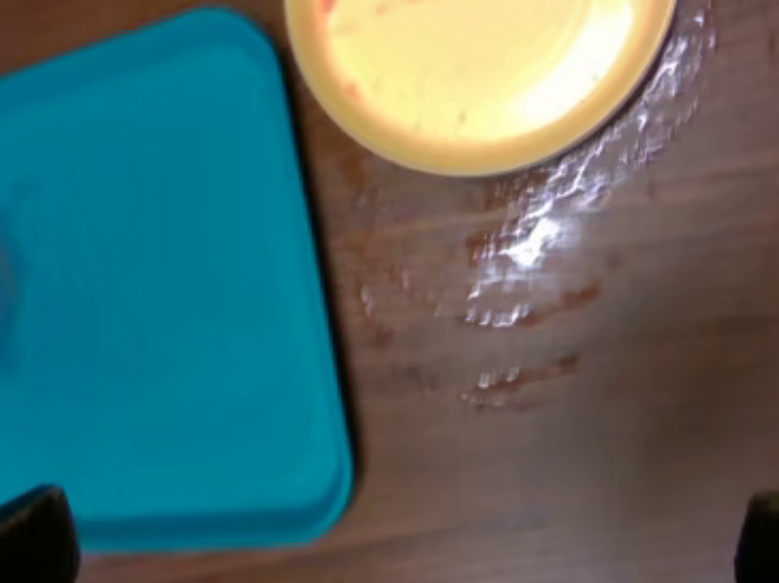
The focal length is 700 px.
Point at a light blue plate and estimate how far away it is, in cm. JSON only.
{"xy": [56, 242], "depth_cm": 44.5}
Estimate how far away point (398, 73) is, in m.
0.356
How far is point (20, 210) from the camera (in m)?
0.453
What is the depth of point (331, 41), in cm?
36.1
